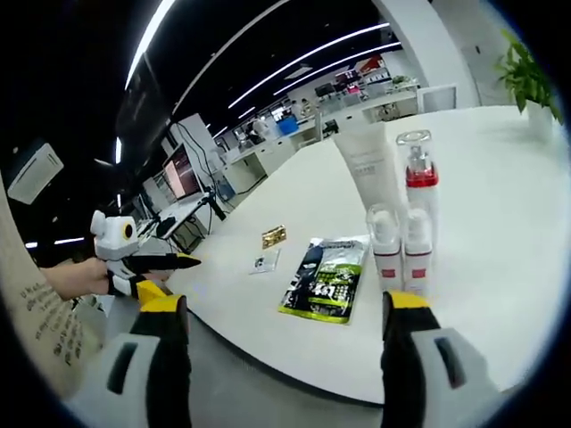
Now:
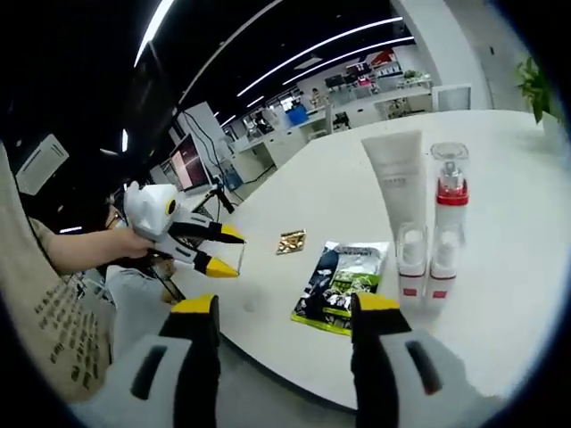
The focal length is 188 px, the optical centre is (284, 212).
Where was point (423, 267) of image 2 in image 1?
[397, 245]
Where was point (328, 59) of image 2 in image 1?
[318, 68]
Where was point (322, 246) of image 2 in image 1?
[308, 243]
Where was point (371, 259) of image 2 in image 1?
[354, 250]
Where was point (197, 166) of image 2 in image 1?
[190, 174]
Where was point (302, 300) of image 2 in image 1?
[289, 292]
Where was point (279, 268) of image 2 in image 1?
[268, 266]
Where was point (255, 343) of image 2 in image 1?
[245, 336]
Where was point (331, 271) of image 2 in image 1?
[316, 264]
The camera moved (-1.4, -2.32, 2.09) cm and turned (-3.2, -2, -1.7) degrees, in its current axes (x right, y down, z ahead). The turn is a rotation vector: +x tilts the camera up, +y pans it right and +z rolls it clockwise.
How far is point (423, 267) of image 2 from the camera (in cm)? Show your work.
In image 1: (397, 245)
Lens distortion: too large to triangulate
Depth ~ 12.5 cm
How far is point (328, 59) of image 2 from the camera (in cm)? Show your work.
In image 1: (318, 68)
Lens distortion: too large to triangulate
Depth ~ 396.0 cm
